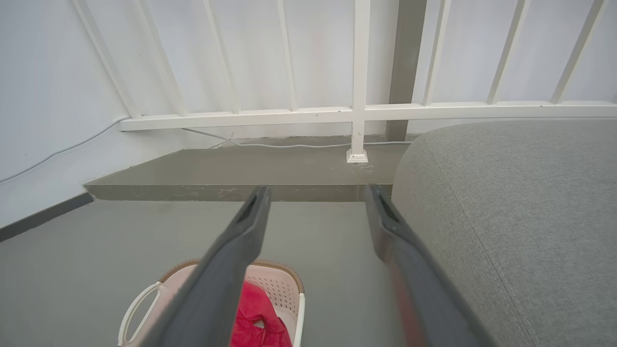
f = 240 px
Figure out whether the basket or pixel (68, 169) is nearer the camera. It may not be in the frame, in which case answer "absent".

The basket

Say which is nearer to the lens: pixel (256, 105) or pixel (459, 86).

Pixel (459, 86)

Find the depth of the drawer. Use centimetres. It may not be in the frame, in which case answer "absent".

absent

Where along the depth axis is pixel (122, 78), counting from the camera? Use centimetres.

75.6 cm

